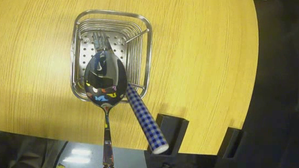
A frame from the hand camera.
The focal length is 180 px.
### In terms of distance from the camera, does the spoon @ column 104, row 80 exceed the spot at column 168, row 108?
no

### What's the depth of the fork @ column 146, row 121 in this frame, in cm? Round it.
Its depth is about 13 cm.

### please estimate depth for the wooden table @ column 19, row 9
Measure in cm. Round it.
I'd say 21 cm.

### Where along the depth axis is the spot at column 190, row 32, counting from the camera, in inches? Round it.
Roughly 12 in.

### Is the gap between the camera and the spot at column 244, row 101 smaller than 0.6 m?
yes

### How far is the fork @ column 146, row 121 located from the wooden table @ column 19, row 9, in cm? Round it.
Best guess: 28 cm.

